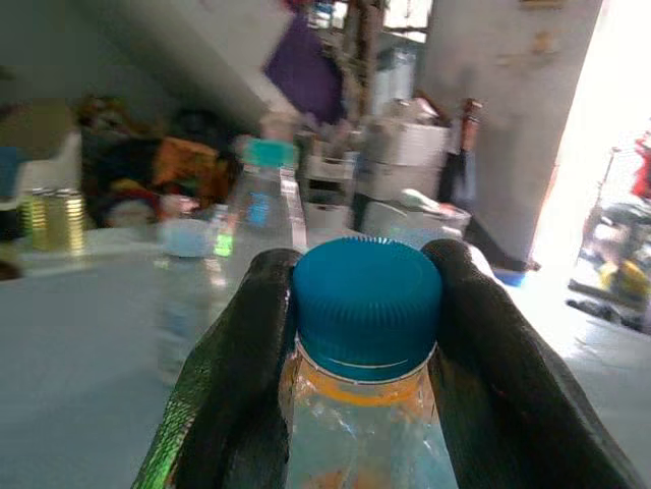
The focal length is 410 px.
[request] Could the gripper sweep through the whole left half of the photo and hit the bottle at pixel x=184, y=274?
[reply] Yes
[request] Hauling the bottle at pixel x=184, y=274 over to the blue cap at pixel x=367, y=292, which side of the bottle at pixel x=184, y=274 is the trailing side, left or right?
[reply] Left
